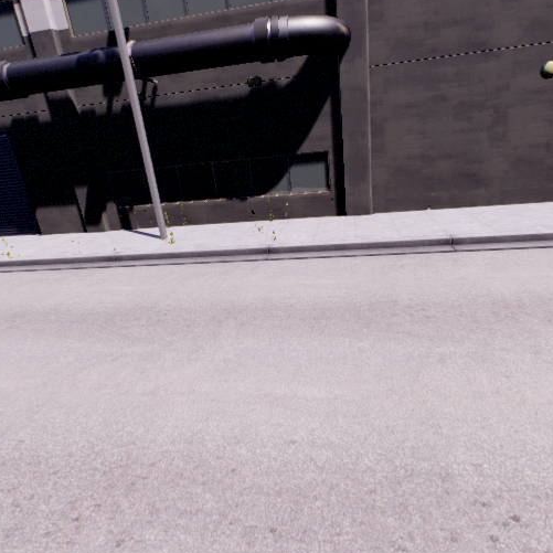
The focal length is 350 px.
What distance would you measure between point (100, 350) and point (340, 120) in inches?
406

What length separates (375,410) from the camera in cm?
410

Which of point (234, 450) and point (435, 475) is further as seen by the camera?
point (234, 450)

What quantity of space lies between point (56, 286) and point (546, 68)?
15801 mm

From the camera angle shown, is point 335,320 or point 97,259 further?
point 97,259

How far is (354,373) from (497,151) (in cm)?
1094

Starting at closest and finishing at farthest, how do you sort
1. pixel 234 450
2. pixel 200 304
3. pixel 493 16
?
1. pixel 234 450
2. pixel 200 304
3. pixel 493 16

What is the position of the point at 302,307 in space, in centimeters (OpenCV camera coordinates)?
(53, 60, 688)

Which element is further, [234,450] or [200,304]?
[200,304]

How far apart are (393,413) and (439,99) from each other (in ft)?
37.0

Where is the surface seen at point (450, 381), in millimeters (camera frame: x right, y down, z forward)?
(2208, 1319, 4398)

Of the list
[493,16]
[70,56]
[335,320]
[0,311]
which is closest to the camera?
[335,320]

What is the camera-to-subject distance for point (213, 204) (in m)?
14.2

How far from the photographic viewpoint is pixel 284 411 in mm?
4279

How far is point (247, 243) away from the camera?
11.0 meters

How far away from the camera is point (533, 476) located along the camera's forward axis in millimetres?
3112

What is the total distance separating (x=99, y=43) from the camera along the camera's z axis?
1285 cm

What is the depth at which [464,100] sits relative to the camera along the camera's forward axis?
37.0 feet

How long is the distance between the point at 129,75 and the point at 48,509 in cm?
1158

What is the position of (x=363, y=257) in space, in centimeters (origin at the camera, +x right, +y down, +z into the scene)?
(234, -50, 928)

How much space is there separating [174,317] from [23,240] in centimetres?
1248

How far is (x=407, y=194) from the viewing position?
12.7 m

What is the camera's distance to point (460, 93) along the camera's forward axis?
1123cm
